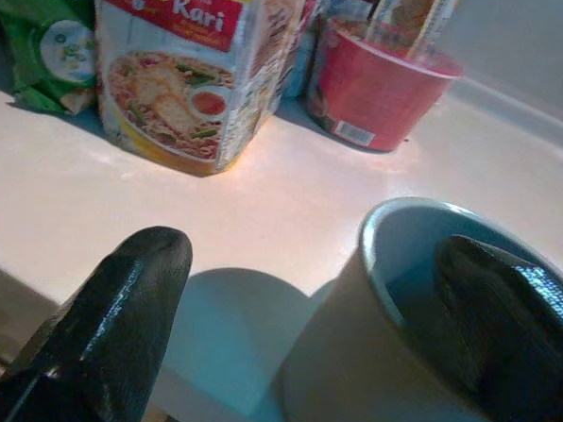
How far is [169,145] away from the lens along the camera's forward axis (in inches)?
8.73

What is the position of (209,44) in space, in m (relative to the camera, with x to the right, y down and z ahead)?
(-0.034, -0.079, 0.182)

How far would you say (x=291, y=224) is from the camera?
23.3cm

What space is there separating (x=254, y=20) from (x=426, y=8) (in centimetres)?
28.1

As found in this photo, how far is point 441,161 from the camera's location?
37.6cm

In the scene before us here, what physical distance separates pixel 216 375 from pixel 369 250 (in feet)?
0.281

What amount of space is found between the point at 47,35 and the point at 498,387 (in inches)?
9.67

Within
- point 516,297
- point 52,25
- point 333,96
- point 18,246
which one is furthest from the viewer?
point 333,96

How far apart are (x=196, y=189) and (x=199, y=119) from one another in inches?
1.68

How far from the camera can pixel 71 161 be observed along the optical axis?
211mm

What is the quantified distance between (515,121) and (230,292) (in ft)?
1.779

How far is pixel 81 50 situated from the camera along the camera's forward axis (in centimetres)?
20.5

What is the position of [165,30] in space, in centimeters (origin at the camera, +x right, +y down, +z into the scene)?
(-5.5, -8.5, 18.2)

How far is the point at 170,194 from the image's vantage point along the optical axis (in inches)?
8.58

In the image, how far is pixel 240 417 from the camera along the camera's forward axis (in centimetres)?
14.3

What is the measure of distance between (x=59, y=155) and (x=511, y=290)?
0.222 meters

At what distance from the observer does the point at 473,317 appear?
82 millimetres

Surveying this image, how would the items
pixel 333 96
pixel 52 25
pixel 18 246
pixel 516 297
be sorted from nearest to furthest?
1. pixel 516 297
2. pixel 18 246
3. pixel 52 25
4. pixel 333 96

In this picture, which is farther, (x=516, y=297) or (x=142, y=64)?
(x=142, y=64)

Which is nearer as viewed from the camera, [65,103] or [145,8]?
[145,8]

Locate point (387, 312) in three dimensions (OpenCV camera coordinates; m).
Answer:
(0.025, 0.024, 0.089)

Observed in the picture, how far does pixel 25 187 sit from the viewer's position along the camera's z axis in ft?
0.613
